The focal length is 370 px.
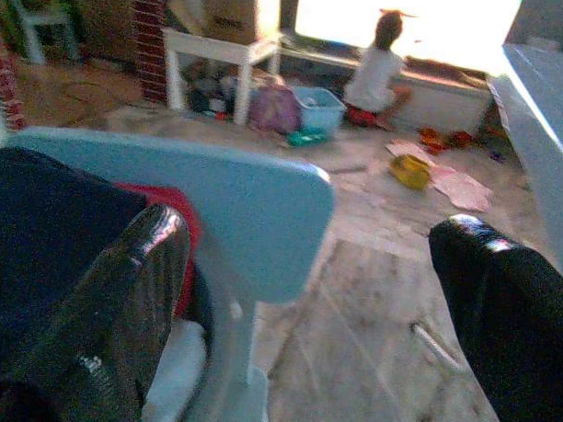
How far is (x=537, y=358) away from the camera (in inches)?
2.54

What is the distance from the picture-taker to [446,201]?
5.126ft

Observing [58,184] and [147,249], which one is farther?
[58,184]

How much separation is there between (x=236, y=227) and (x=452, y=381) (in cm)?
79.7

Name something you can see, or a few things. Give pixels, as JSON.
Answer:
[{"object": "person", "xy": [377, 70]}]

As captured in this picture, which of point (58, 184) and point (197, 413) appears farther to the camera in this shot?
point (58, 184)

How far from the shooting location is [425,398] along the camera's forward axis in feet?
2.885

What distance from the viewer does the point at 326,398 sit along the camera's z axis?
0.856 metres

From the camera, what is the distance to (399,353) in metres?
0.965

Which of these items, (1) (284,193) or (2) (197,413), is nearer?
(2) (197,413)

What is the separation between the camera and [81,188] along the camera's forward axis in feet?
0.903

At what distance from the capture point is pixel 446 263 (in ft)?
0.309

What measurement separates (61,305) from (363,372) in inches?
37.98

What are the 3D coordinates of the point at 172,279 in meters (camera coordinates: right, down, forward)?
(-0.026, 0.016, 0.089)

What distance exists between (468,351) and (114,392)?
0.243ft

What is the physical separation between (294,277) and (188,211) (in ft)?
0.489

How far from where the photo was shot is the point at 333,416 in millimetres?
827

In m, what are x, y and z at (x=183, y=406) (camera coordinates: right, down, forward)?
(-0.060, 0.119, 0.227)
